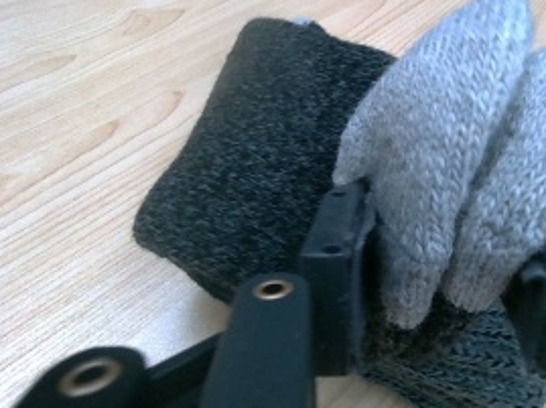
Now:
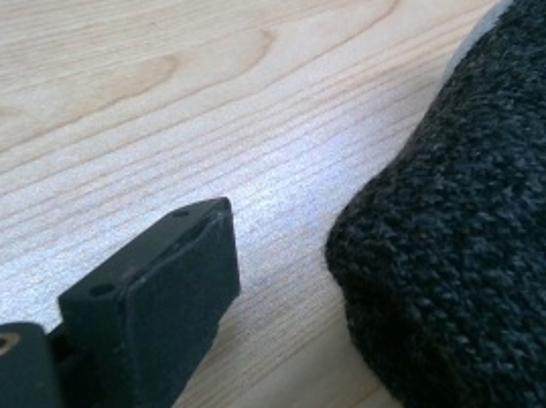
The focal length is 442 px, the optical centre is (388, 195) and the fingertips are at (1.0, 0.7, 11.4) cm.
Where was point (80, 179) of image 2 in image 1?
[60, 204]
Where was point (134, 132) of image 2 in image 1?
[92, 171]
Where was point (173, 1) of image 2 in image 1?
[110, 88]
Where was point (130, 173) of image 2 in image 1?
[92, 194]
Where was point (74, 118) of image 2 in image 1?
[53, 171]
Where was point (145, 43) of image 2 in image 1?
[94, 118]
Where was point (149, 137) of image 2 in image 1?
[102, 171]
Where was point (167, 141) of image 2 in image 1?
[114, 171]
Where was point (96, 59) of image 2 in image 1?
[63, 135]
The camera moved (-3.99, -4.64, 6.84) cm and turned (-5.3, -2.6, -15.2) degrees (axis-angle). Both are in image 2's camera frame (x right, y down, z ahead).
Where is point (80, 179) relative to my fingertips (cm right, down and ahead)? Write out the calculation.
In image 1: (60, 204)
Lens distortion: small
Corrected for the turn = (60, 204) rotated by (5.3, 2.6, 15.2) degrees = (101, 82)
Parallax in y = 82 - 179 = -97 px
Pixels from centre = 82 - 195 = -113 px
Depth = (focal length × move down - pixels from centre × move ahead) / parallax = (442 × (-4.64) - (-113) × 6.84) / (-97) = (-2050.88 - (-772.92)) / (-97) = -1277.96 / (-97) = 13.2 cm
Right of the camera = (x - centre x) × depth / focal length = (80 - 388) × 13.2 / 442 = -9.2 cm
Down from the camera = (y - centre y) × depth / focal length = (179 - 195) × 13.2 / 442 = -0.5 cm
From the fingertips = (right, down, depth) - fingertips = (-9.2, -0.5, 13.2) - (1.0, 0.7, 11.4) = (-10.2, -1.2, 1.8) cm
If I closed now, would that point be between the fingertips? no
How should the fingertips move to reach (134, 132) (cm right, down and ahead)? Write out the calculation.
In image 1: (92, 171)
Lens distortion: small
Corrected for the turn = (92, 171) rotated by (5.3, 2.6, 15.2) degrees = (137, 58)
Parallax in y = 58 - 132 = -74 px
Pixels from centre = 58 - 195 = -137 px
Depth = (focal length × move down - pixels from centre × move ahead) / parallax = (442 × (-4.64) - (-137) × 6.84) / (-74) = (-2050.88 - (-937.08)) / (-74) = -1113.8 / (-74) = 15.1 cm
Right of the camera = (x - centre x) × depth / focal length = (134 - 388) × 15.1 / 442 = -8.7 cm
Down from the camera = (y - centre y) × depth / focal length = (132 - 195) × 15.1 / 442 = -2.2 cm
From the fingertips = (right, down, depth) - fingertips = (-8.7, -2.2, 15.1) - (1.0, 0.7, 11.4) = (-9.7, -2.9, 3.7) cm
If I closed now, would that point be between the fingertips? no
